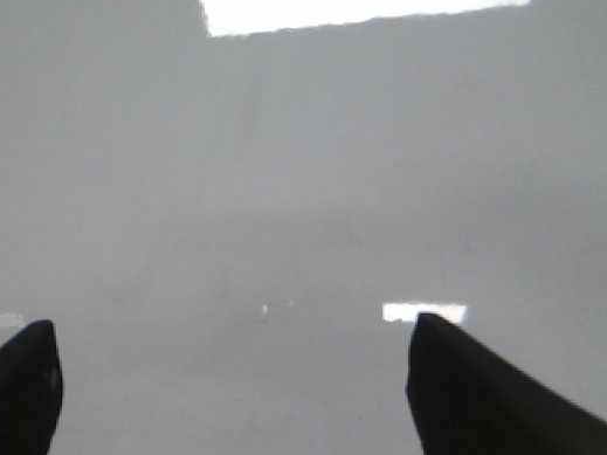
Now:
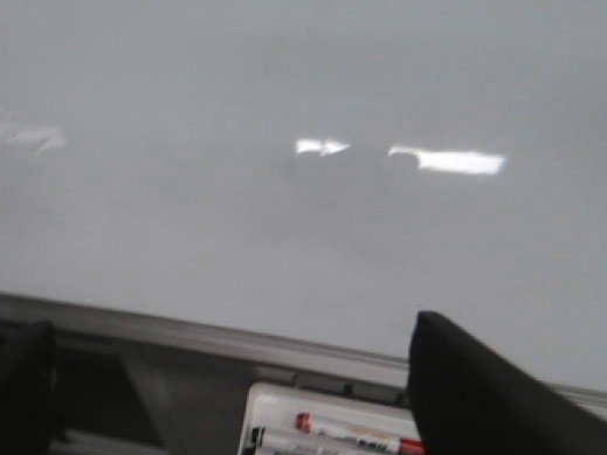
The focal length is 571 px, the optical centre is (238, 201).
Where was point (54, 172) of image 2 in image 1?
out of view
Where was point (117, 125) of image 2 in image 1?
[54, 260]
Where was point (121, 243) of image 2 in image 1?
hidden
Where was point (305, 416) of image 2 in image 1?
out of view
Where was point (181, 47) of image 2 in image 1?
[115, 183]
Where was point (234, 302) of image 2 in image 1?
[176, 434]
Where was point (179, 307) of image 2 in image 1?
[118, 446]
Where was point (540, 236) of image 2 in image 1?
hidden
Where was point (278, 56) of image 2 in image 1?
[203, 184]
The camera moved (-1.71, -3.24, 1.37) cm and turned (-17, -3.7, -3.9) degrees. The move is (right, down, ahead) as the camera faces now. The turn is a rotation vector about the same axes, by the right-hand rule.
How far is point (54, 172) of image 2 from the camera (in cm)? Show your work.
Same point in image 1: out of view, so can't triangulate
Depth ≈ 36.2 cm
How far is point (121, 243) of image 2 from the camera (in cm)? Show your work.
Same point in image 1: hidden, so can't triangulate
Depth ≈ 36.2 cm
